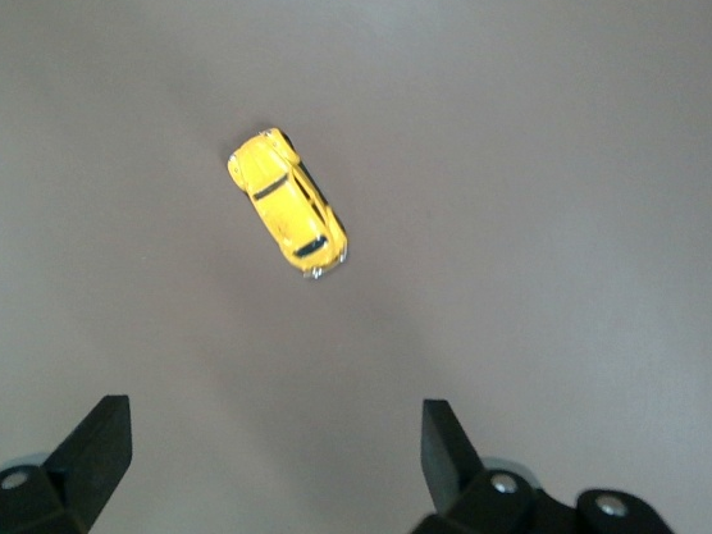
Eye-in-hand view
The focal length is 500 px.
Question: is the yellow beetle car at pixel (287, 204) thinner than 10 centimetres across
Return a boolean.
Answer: True

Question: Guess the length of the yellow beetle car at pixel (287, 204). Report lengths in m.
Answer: Estimated 0.107 metres.

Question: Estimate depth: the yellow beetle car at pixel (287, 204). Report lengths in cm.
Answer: 33.3 centimetres.

